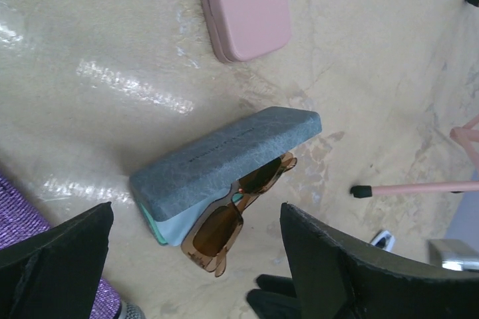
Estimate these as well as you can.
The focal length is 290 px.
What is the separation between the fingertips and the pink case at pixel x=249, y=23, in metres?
0.176
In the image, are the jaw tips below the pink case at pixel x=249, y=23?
yes
